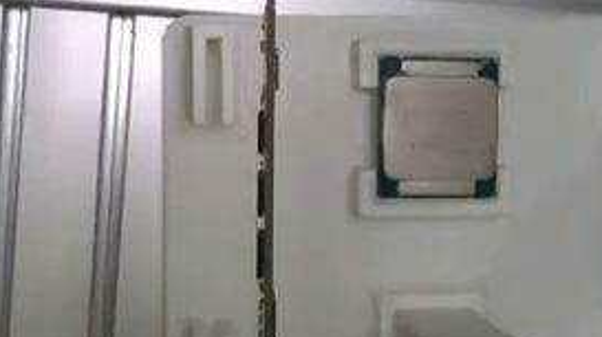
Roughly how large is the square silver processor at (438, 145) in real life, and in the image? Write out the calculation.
Physical size ≈ 5.0 cm
Endpoints: (438, 60), (438, 197)
Size in pixels = 197 - 60 = 137 px
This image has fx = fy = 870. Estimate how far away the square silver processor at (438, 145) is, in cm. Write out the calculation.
Depth = focal length * physical size / size in pixels = 870 * 5.0 / 137 = 31.8 cm
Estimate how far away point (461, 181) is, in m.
0.32
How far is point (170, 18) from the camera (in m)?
0.33
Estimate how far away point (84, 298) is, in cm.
33.0
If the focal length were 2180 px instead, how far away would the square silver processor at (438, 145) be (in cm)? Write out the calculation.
Depth = focal length * physical size / size in pixels = 2180 * 5.0 / 137 = 79.6 cm
